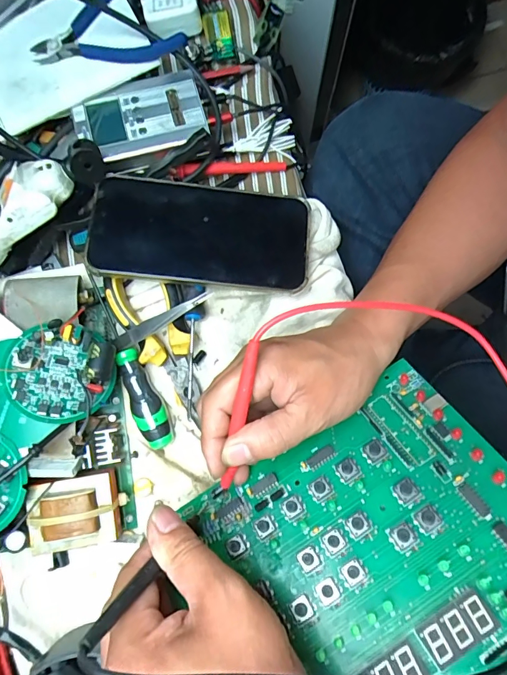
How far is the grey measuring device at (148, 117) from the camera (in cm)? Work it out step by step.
Edges: (77, 135), (201, 101)
True size parallel to the image plane: about 10.3 cm
Size in the image = sqrt((201 - 77)^2 + (135 - 101)^2) = 129 px
Focal length: about 420 px
Distance = focal length * true size / size in the image = 420 * 10.3 / 129 = 33.5 cm
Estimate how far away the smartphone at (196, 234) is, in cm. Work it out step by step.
Edges: (90, 221), (306, 249)
True size parallel to the image plane: about 16.4 cm
Size in the image = sqrt((306 - 90)^2 + (249 - 221)^2) = 218 px
Distance = focal length * true size / size in the image = 420 * 16.4 / 218 = 31.6 cm
